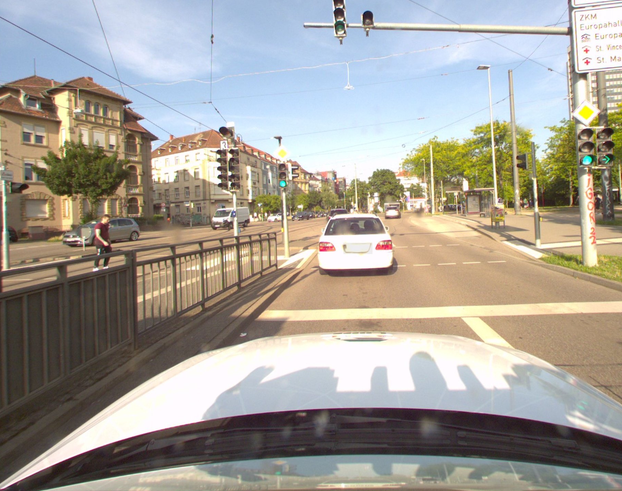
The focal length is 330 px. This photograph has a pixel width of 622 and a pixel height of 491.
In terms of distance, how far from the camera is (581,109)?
627 centimetres

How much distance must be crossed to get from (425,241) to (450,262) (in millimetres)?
5707

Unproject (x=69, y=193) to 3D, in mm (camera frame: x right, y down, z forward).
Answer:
(-21517, -4816, 32943)

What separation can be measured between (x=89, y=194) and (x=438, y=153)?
47.1m

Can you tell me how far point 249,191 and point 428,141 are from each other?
37801 mm

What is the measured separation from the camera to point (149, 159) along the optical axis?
47.4 meters

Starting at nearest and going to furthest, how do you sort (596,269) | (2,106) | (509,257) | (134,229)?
(2,106) → (596,269) → (509,257) → (134,229)

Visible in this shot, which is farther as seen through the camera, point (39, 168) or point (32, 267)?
point (39, 168)

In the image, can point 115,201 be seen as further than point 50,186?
Yes

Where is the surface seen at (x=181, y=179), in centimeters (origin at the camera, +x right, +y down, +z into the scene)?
(-2500, -1317, 6865)

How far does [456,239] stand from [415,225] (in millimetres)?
11501

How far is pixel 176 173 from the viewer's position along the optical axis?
69.6 m

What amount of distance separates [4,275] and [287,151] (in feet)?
31.1

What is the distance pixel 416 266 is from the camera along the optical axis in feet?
28.4

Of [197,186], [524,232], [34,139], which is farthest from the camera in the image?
[197,186]

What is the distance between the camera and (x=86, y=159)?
105 ft

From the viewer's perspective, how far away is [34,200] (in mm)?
37978

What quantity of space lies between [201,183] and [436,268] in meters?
62.9

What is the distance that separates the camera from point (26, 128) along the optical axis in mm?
36665

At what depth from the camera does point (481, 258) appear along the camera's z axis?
922 cm

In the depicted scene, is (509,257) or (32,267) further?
(509,257)

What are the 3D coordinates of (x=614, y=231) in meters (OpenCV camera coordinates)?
(12.34, -0.50, 12.01)

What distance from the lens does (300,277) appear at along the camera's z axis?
26.6ft
